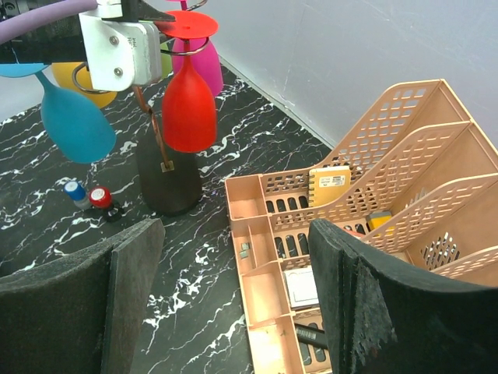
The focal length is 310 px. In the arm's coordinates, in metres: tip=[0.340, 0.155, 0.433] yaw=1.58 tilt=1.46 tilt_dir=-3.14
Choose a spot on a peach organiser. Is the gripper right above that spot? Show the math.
Peach organiser: at (264, 234)
Where the gripper would land: (234, 338)
Offset right in the picture ≈ 0.055 m
Offset up in the picture ≈ 0.170 m
Picture right, in the arm's axes = (cos(yaw), sin(yaw)) = (cos(1.58), sin(1.58)) = (-0.009, 1.000)
Picture up, in the arm's axes = (-sin(yaw), cos(yaw)) = (-1.000, -0.009)
Move = offset right · picture right + offset up · picture up = 0.055 · (-0.009, 1.000) + 0.170 · (-1.000, -0.009) = (-0.170, 0.053) m
Target = tip + move = (0.340, 0.155) + (-0.170, 0.053) = (0.170, 0.208) m
Length of the move = √((-0.170)² + 0.053²) = 0.178 m
Lined up (within 0.02 m)? 0.178 ≥ 0.02, so no
